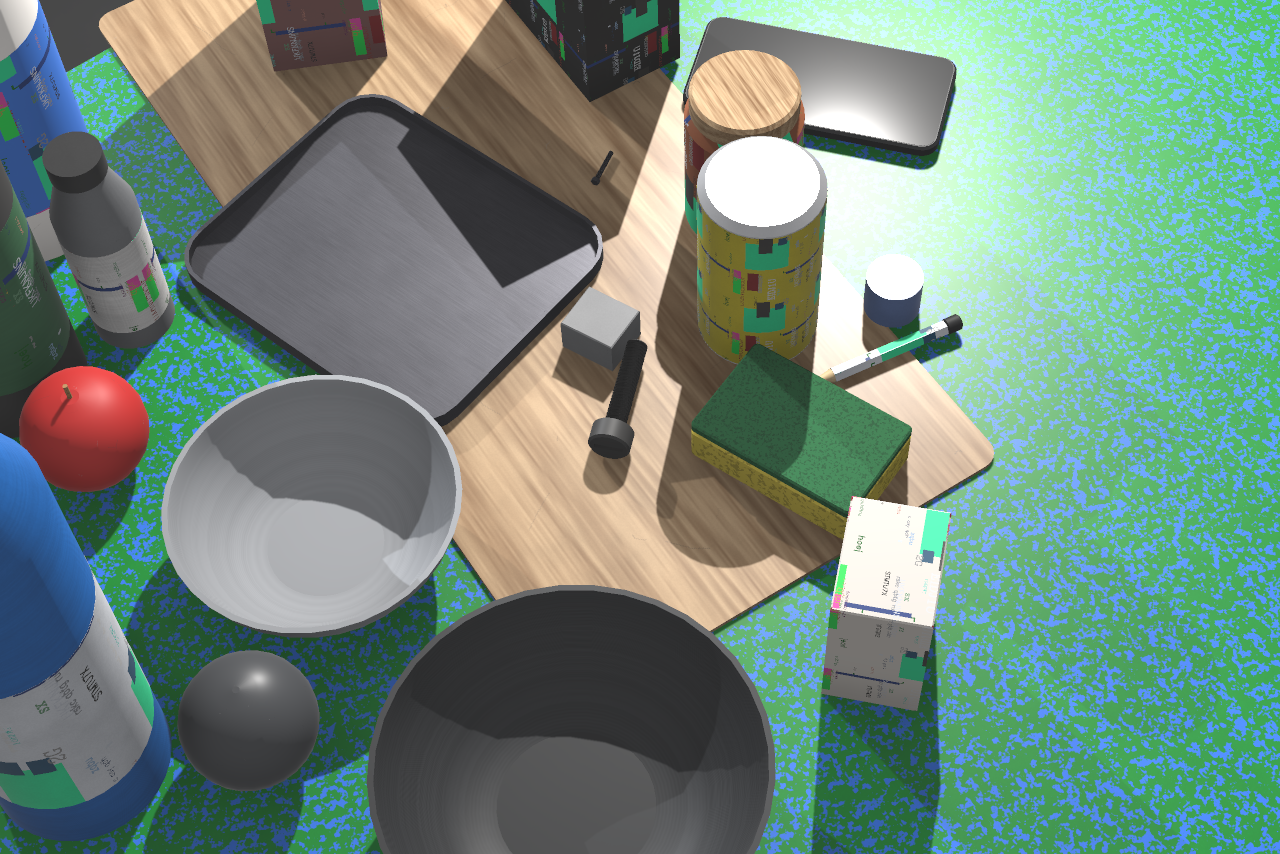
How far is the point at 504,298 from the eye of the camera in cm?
117.4

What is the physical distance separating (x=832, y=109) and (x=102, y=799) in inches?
22.39

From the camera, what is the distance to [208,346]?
3.834 feet

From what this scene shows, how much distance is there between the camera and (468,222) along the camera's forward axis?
1204mm

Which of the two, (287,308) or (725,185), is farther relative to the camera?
(287,308)

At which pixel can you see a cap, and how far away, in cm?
(893, 290), 114.2 cm

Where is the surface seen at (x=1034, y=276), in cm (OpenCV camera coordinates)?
(22.0, -8.4, 118.0)

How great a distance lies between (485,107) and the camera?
125.4 centimetres

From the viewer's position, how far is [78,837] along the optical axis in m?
1.010

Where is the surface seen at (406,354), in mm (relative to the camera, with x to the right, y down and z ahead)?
(-128, -40, 1155)

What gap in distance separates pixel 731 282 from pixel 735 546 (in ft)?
0.446

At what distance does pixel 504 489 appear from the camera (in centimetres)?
111.0

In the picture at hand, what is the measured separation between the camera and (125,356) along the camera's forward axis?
1.166 meters

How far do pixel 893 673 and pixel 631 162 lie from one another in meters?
0.371

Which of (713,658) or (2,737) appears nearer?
(2,737)

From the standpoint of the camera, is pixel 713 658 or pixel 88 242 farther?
pixel 88 242

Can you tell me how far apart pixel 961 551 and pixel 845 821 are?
0.530 feet

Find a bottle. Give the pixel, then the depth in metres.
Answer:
(106, 243), 1.092 metres

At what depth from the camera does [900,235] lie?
3.931ft
